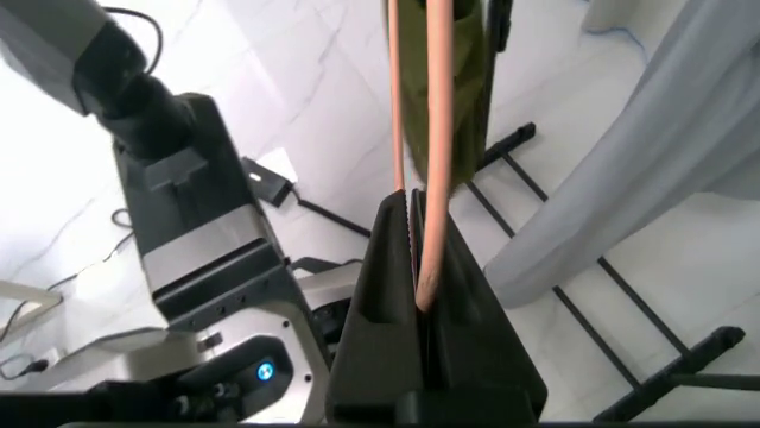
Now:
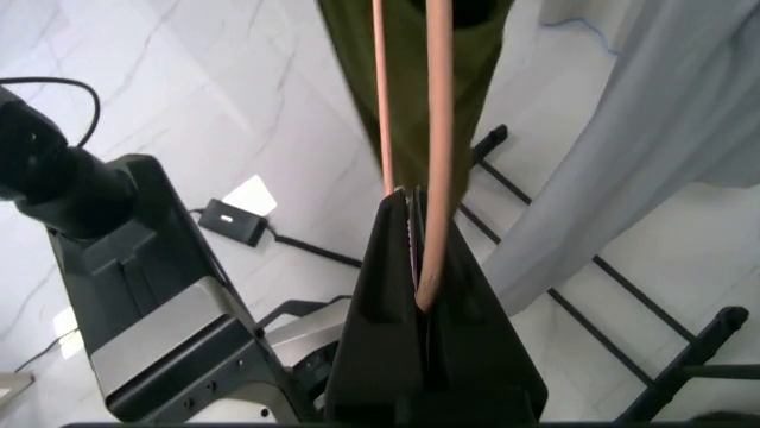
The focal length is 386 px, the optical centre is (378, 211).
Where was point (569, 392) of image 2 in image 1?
[559, 387]
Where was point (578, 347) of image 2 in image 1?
[573, 343]
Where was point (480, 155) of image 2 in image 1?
[505, 149]
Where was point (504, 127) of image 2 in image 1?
[532, 125]
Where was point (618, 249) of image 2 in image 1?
[621, 252]
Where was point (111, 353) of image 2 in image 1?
[160, 256]
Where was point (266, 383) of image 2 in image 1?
[289, 301]
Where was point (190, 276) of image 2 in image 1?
[234, 202]
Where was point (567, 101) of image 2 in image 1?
[598, 108]
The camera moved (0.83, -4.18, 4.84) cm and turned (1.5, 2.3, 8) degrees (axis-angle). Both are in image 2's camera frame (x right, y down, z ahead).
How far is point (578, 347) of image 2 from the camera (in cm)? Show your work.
In image 1: (573, 343)
Lens distortion: small
With the camera's turn undone = (573, 343) rotated by (-1.5, -2.3, -8) degrees = (572, 324)
Shift in y = 324 - 347 = -23 px
Pixels from centre = 324 - 211 = 113 px
Depth = (focal length * move down - pixels from centre * move ahead) / shift = (386 * (-4.18) - 113 * 4.84) / (-23) = (-1613.48 - 546.92) / (-23) = -2160.4 / (-23) = 93.9 cm
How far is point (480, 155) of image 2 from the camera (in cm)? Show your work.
In image 1: (505, 149)
Lens distortion: small
With the camera's turn undone = (505, 149) rotated by (-1.5, -2.3, -8) degrees = (479, 144)
Shift in y = 144 - 155 = -11 px
Pixels from centre = 144 - 211 = -67 px
Depth = (focal length * move down - pixels from centre * move ahead) / shift = (386 * (-4.18) - (-67) * 4.84) / (-11) = (-1613.48 - (-324.28)) / (-11) = -1289.2 / (-11) = 117.2 cm
